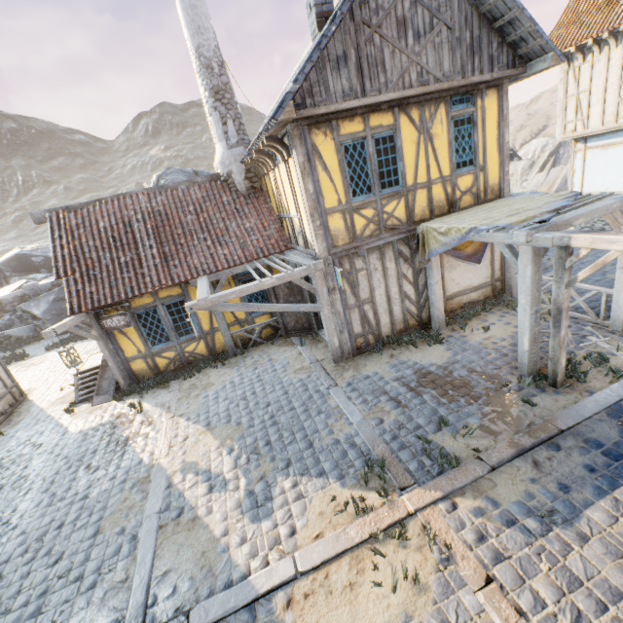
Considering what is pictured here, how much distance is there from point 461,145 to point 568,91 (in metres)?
8.51

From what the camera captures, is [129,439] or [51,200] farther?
[51,200]

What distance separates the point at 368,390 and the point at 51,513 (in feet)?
22.5

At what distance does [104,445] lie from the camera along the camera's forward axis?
7.72 m

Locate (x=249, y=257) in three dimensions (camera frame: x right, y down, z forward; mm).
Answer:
(-1927, -1684, 9711)

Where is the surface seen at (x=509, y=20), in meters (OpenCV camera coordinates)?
(4.33, -6.36, 6.82)

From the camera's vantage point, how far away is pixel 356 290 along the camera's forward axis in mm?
8172

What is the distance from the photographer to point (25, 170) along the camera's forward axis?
239ft

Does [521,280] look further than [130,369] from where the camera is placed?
No

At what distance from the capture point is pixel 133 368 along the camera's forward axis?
9.93 meters

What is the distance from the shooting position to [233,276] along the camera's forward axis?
1011 centimetres

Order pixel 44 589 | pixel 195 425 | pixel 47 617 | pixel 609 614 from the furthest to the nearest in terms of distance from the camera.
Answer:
pixel 195 425 > pixel 44 589 > pixel 47 617 > pixel 609 614

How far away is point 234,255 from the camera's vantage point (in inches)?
385

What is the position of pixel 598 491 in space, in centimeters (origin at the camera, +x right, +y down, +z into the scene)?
(385, 241, 419)

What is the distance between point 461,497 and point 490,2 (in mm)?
9593

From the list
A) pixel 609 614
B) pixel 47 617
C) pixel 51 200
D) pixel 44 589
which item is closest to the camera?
pixel 609 614

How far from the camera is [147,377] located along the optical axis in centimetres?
1014

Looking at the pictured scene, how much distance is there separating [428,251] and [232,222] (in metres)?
6.34

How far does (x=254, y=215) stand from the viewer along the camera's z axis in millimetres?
10523

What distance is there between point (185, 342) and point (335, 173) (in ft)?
22.9

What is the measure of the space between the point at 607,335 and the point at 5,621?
1200 cm

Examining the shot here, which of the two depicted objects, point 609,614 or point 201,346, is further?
point 201,346

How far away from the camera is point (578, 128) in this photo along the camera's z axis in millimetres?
12109
